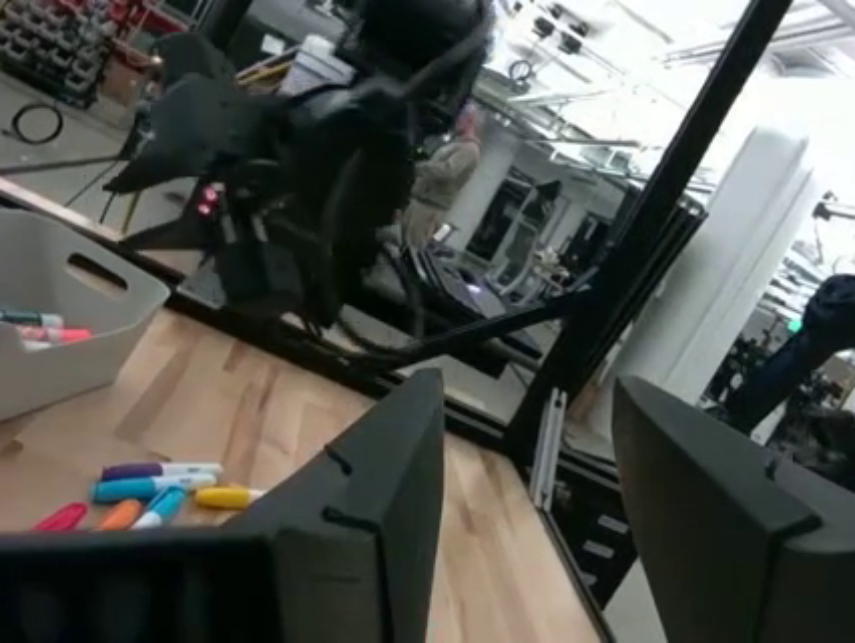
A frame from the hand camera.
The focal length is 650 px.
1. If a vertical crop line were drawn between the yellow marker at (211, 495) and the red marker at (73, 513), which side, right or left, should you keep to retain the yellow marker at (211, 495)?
Right
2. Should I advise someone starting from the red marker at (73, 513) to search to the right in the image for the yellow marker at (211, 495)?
Yes
